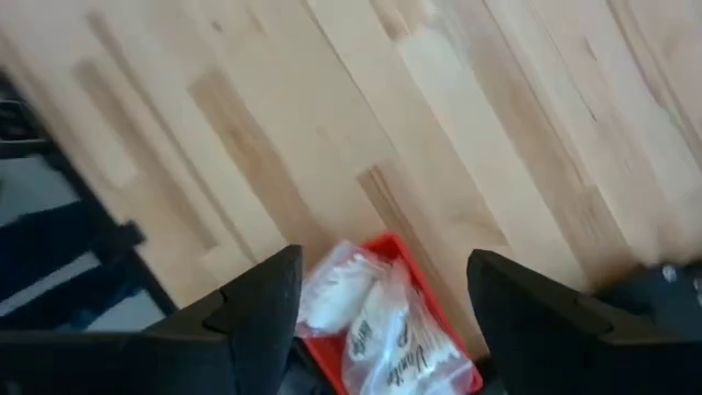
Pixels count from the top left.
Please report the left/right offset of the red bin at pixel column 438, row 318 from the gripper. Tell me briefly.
Best guess: 2.3 inches right.

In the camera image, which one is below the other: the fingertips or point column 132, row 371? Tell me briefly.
In the camera image, point column 132, row 371 is below the fingertips.

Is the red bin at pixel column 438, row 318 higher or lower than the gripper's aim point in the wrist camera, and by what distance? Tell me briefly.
Just 5.4 inches down.

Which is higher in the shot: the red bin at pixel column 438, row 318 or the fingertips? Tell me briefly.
The fingertips are higher in the shot.

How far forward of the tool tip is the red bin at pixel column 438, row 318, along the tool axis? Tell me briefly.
I'd say 5.5 inches.

